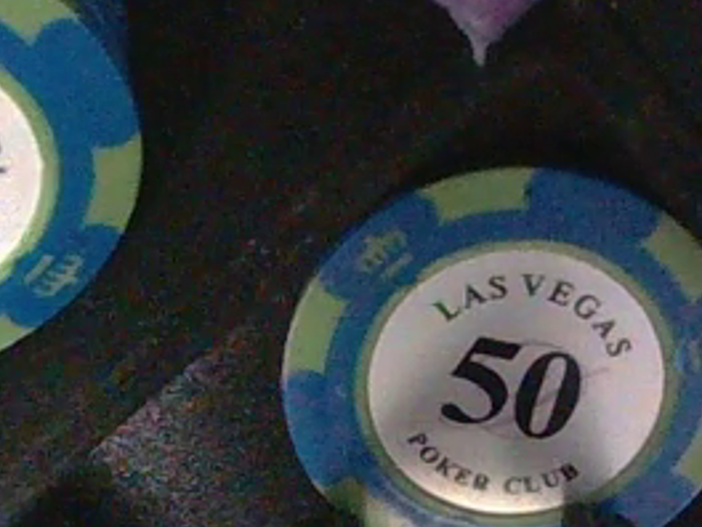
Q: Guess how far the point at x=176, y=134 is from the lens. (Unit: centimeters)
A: Close to 8.9 centimeters.
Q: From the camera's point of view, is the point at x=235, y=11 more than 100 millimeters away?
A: no
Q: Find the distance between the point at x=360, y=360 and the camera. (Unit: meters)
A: I'd estimate 0.090 meters.
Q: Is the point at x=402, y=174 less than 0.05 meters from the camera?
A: no
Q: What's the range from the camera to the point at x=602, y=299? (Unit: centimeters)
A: 8.8 centimeters from the camera.
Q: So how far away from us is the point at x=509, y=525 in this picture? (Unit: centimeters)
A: Roughly 9.5 centimeters.
